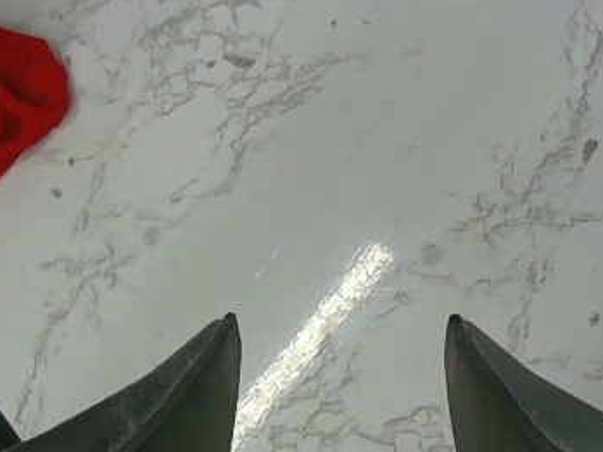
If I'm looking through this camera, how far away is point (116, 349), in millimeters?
461 millimetres
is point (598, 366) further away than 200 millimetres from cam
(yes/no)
yes
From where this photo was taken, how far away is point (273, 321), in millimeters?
422 millimetres
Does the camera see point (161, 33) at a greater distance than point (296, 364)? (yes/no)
yes
